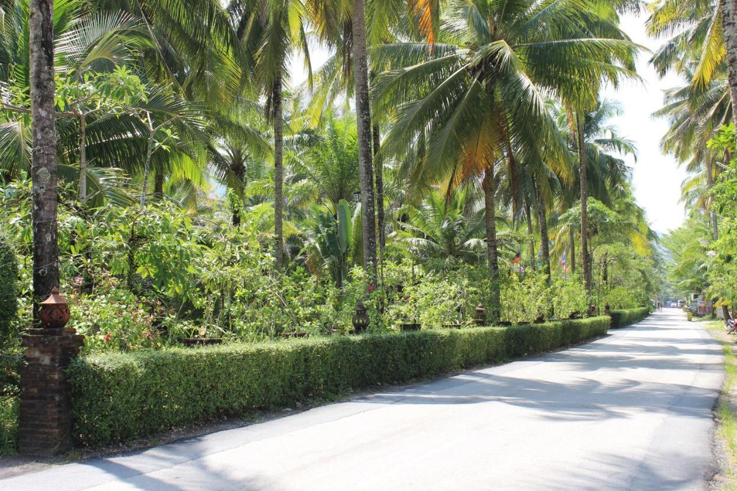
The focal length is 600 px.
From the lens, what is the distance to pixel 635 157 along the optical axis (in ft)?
130

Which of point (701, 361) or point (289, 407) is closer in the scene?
point (289, 407)

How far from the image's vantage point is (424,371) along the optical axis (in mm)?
13573

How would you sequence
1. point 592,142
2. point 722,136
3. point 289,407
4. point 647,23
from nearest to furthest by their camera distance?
point 289,407 → point 722,136 → point 647,23 → point 592,142

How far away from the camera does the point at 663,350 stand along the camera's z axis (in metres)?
23.0

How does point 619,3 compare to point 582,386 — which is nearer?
point 582,386

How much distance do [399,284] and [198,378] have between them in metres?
13.5

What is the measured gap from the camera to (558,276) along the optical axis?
37.8m

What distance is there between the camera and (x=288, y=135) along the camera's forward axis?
31.3 meters

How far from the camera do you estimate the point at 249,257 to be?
10.9 m

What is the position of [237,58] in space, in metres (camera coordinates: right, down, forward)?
(-3.49, -4.99, 16.10)

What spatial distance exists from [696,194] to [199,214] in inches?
1867

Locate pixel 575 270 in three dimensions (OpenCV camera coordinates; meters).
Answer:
(14.76, 1.75, 42.91)

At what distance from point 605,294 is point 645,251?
4.70m

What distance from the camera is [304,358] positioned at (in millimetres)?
9806

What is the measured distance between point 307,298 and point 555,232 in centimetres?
4027

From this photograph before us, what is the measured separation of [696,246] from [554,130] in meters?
37.3

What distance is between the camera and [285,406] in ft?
31.0

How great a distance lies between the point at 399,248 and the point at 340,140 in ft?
18.8

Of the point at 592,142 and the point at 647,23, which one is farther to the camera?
the point at 592,142

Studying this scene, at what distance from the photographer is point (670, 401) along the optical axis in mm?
10714

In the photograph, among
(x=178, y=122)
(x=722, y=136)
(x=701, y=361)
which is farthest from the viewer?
(x=701, y=361)

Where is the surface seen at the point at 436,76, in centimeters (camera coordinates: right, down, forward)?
(213, -526, 1878)
